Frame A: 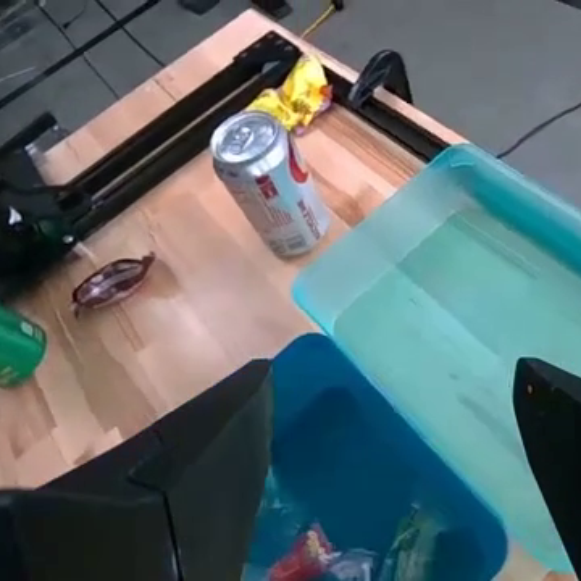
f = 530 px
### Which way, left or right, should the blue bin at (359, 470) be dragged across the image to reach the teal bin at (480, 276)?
right

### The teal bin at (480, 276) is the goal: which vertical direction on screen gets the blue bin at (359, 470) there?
up

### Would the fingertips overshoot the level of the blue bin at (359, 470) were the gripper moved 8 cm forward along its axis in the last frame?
no

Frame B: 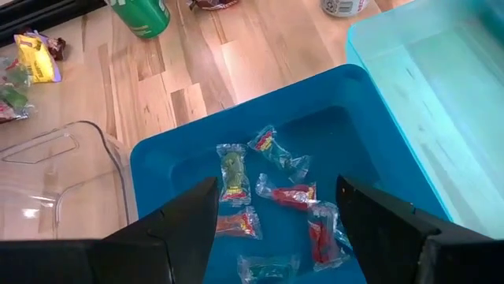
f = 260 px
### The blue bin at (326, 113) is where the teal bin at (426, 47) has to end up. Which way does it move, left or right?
left

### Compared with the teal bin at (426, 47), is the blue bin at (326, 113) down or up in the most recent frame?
down

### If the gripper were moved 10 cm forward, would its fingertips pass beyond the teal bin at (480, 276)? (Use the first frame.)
no

